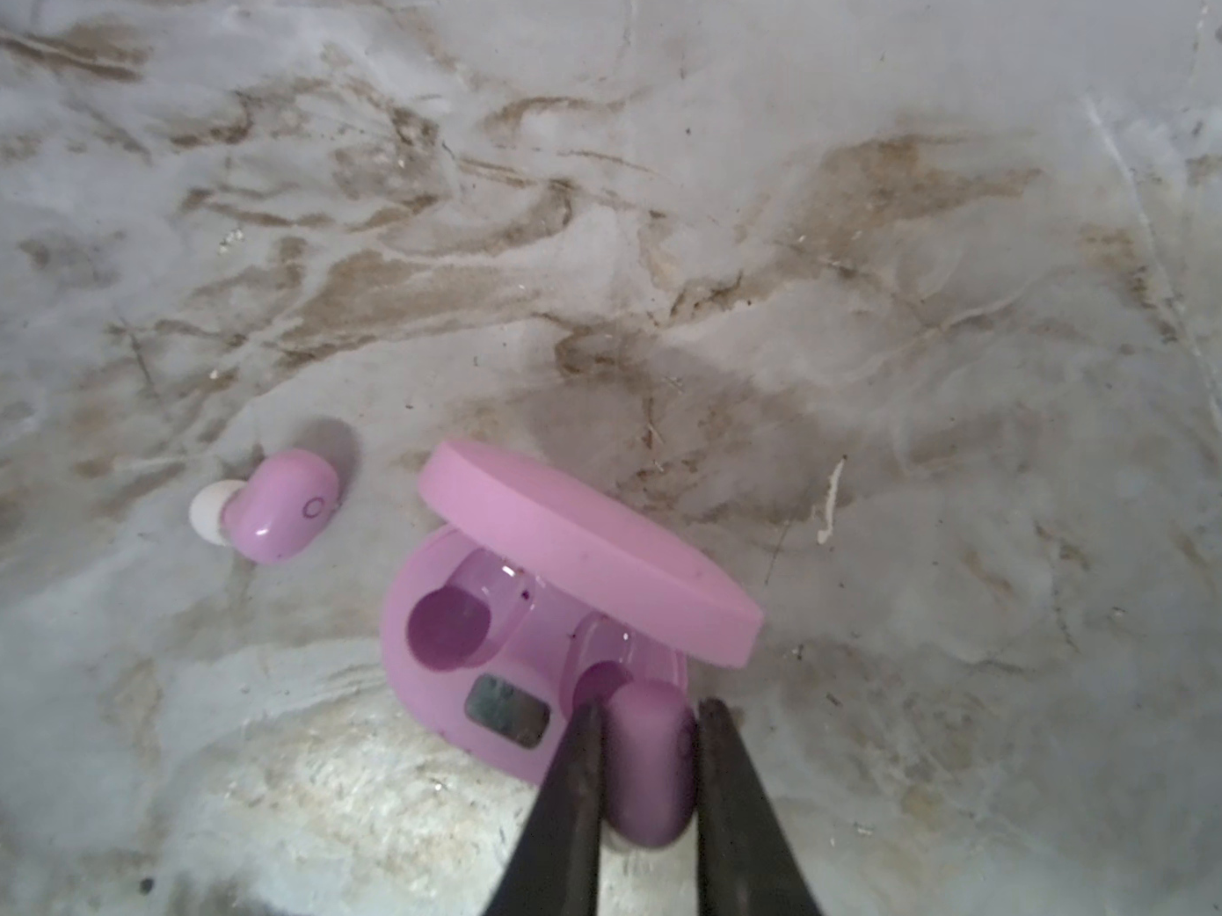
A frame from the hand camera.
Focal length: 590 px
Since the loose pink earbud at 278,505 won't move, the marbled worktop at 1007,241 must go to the left in the image to meet it.
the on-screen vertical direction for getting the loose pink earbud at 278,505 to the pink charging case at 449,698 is down
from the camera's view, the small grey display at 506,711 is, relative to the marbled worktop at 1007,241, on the left.
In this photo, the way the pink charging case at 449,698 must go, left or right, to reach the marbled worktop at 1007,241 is right.
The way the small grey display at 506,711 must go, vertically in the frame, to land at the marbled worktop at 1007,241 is up.
